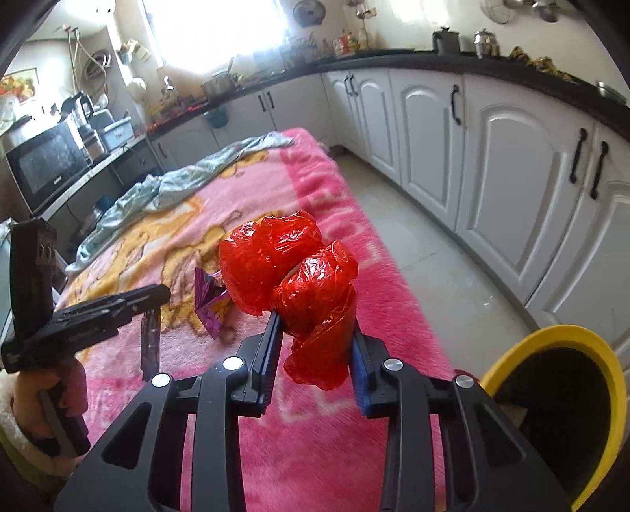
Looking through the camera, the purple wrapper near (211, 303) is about 214 millimeters away.
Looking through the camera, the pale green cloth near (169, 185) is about 519 millimeters away.
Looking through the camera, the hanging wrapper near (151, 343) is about 167 millimeters away.
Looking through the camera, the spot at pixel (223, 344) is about 205 millimeters away.
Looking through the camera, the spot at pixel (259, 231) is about 139 millimeters away.
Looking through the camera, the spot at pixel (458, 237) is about 845 millimeters away.
